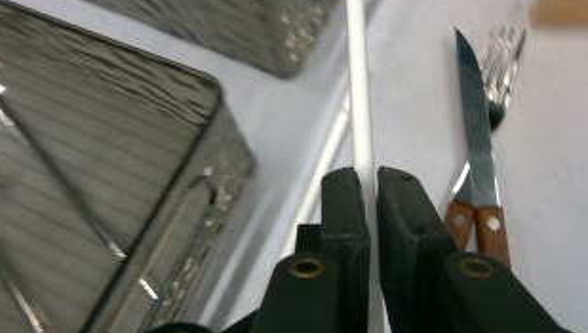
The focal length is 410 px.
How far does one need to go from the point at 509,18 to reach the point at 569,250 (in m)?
0.144

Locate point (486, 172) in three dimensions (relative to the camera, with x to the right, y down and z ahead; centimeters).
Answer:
(10.3, 0.3, 21.2)

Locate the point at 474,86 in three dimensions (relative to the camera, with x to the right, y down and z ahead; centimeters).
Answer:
(10.3, -4.5, 22.6)

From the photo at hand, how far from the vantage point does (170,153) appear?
0.243 metres

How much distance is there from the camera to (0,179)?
251 millimetres

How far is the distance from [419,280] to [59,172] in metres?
0.235

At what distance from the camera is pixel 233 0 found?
7.76 inches

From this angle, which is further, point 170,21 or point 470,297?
point 170,21

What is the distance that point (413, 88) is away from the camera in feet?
0.782

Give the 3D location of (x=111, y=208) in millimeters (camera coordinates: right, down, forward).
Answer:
(-100, 23, 236)

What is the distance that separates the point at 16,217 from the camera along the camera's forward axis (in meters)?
0.242

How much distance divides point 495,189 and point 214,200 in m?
0.144

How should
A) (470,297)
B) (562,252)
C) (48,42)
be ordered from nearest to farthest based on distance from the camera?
1. (470,297)
2. (562,252)
3. (48,42)

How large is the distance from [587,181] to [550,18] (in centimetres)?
9.9

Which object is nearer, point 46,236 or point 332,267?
point 332,267

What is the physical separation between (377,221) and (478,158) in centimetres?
14.6

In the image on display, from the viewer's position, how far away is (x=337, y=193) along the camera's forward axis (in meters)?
0.087

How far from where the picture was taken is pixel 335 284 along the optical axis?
65 mm

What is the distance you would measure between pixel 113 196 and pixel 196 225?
0.072 metres

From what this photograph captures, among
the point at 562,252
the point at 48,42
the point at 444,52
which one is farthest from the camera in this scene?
the point at 444,52

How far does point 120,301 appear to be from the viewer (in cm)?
15.3

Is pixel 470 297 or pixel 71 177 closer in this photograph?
pixel 470 297

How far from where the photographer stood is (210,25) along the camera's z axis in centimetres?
23.2
